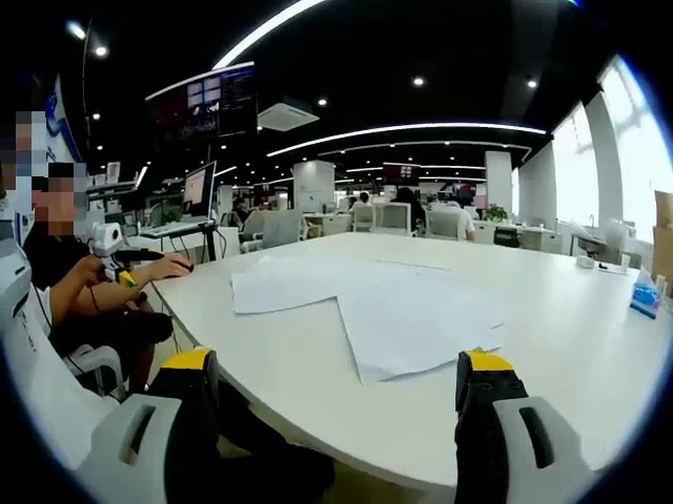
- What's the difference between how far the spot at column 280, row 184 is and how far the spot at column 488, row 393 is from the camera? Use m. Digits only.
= 5.38
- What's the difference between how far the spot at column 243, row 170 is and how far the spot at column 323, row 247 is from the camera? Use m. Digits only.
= 4.37
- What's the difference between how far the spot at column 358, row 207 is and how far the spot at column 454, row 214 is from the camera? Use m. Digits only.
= 1.76
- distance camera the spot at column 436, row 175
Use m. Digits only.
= 5.38
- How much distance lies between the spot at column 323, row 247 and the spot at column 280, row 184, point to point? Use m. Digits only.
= 5.05
